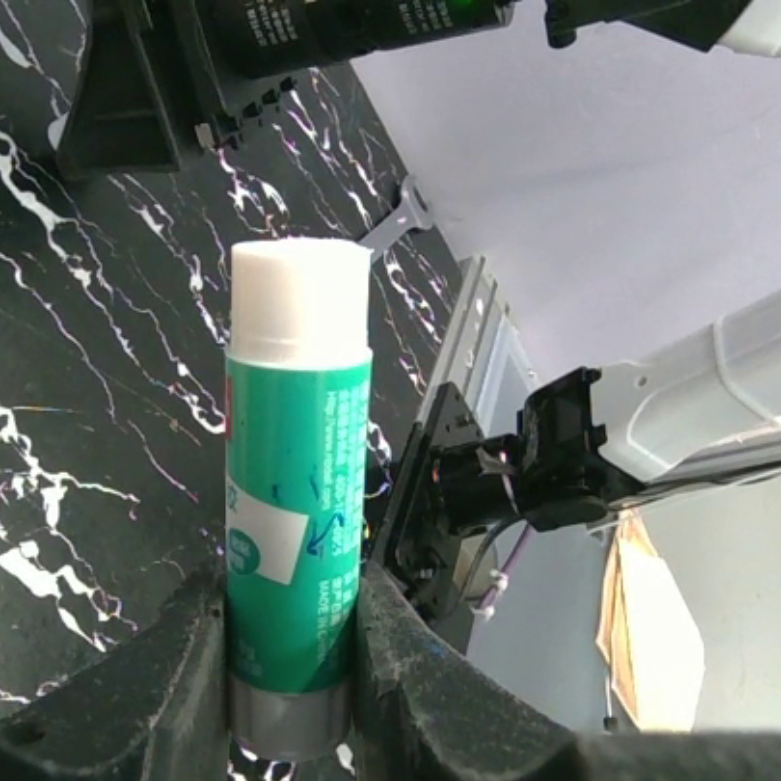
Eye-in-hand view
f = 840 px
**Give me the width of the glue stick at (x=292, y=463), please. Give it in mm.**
Roughly 18mm.

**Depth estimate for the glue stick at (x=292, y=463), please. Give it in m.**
Depth: 0.107m.

